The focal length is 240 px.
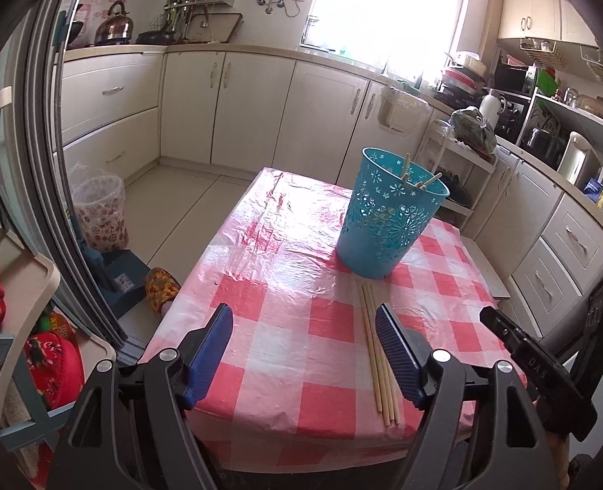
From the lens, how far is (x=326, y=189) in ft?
1.73

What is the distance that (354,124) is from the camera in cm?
110.3

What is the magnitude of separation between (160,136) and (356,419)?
5.262 feet

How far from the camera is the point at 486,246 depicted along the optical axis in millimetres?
940

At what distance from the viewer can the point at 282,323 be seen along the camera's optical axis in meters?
0.25

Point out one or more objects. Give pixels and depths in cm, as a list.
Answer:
- perforated turquoise plastic bin (386,217): 27.4 cm
- red-checked plastic tablecloth (289,303): 27.4 cm

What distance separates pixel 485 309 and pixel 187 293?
0.31 m

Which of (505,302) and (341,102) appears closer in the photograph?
(505,302)

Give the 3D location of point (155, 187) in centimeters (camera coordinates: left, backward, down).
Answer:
(81.5, -113.6, -32.2)

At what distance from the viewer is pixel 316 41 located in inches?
49.00

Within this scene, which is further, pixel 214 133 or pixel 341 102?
pixel 214 133

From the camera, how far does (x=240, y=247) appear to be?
32.3 cm

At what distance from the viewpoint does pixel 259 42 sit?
121.9cm

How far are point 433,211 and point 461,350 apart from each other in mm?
202

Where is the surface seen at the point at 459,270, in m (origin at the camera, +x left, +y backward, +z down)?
(-0.328, -0.418, 0.053)

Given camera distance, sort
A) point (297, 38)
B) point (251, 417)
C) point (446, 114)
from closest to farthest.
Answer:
point (251, 417), point (446, 114), point (297, 38)

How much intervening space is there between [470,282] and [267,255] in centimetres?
39.7

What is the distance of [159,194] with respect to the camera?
1.09 meters
